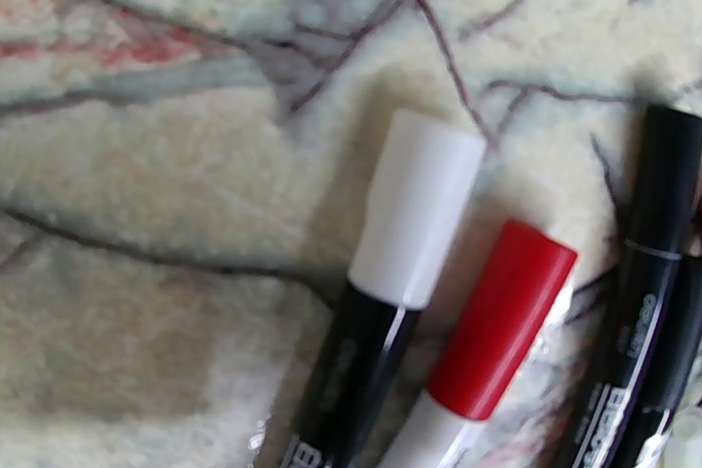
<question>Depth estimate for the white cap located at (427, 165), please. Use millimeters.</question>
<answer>91 millimeters, roughly.</answer>
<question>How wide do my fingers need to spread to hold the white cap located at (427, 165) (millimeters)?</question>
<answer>Around 16 millimeters, I'd say.</answer>
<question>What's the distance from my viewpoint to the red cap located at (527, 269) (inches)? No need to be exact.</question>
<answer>Somewhere near 4 inches.</answer>
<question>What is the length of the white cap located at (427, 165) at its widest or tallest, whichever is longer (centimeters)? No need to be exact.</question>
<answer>I'd say 3 centimeters.</answer>
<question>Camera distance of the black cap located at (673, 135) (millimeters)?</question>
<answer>About 96 millimeters.</answer>
